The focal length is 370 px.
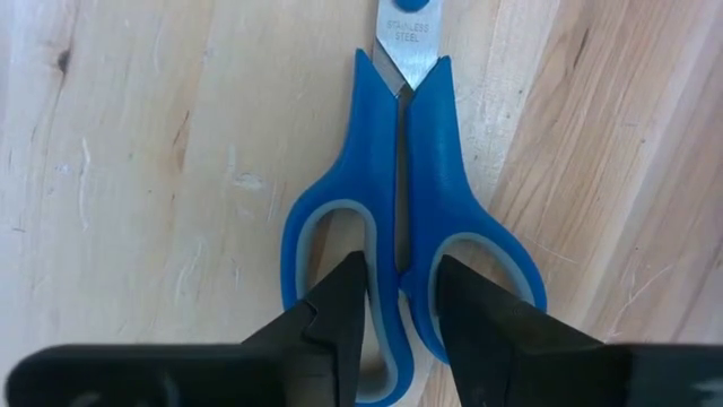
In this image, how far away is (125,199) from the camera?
0.09 m

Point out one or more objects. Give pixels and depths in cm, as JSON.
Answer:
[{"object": "blue scissors", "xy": [408, 193], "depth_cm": 9.5}]

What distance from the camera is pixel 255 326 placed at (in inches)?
4.07

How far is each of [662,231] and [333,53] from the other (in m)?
0.10

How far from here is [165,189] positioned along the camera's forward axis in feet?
0.30

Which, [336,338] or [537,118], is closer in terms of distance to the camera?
[336,338]

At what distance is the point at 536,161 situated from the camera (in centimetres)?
9.7

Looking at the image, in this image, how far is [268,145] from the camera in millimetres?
91

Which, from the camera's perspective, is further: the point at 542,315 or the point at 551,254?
the point at 551,254

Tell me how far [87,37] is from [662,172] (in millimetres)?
149

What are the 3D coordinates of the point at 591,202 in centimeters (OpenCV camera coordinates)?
(6.3, -0.1, 10.0)

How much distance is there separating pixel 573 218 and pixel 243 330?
97 mm

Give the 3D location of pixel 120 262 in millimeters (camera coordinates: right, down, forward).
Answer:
(-64, 15, 96)

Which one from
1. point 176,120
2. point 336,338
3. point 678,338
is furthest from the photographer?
point 678,338

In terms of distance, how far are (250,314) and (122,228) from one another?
40mm

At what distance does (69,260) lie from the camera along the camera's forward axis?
96 mm

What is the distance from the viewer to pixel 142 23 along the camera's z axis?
0.08 meters

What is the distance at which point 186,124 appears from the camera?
0.09m
